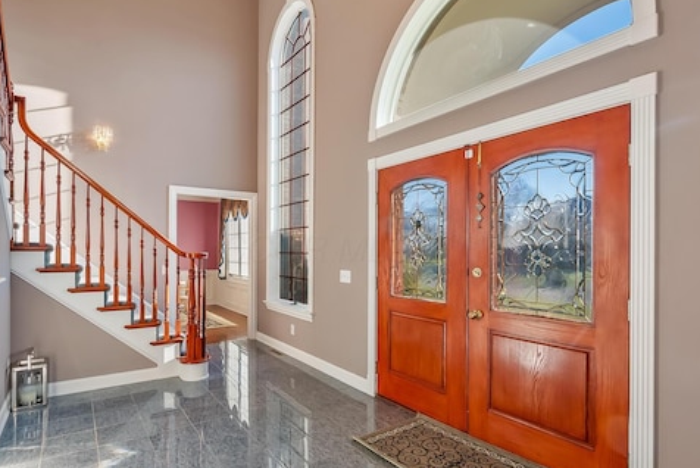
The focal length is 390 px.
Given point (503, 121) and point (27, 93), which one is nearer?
point (503, 121)

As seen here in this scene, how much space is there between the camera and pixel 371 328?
3.63 m

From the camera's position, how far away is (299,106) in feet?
16.5

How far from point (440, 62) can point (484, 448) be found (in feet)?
9.78

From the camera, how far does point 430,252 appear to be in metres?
3.19

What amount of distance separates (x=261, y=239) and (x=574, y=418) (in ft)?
13.8

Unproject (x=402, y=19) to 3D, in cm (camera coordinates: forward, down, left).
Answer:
(348, -184, -43)

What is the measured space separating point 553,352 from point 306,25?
179 inches

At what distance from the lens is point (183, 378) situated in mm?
3818

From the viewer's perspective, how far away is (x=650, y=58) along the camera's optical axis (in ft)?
6.79

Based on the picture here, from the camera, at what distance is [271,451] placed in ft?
8.22

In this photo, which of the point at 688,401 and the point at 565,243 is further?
the point at 565,243

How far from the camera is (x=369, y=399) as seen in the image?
3480 mm

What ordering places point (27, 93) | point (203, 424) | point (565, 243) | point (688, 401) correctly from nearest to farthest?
point (688, 401) → point (565, 243) → point (203, 424) → point (27, 93)

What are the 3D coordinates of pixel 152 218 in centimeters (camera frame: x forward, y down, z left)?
(448, -18, 240)

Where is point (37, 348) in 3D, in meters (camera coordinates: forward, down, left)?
(3.27, 1.05, 2.87)

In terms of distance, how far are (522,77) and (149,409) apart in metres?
3.74

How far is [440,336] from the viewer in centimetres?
306

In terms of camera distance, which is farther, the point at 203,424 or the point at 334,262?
the point at 334,262

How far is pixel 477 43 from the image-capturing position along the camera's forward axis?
3.20 m

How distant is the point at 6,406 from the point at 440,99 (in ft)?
14.3

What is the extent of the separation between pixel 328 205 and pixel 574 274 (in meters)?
2.48

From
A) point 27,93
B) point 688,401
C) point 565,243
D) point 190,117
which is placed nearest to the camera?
point 688,401
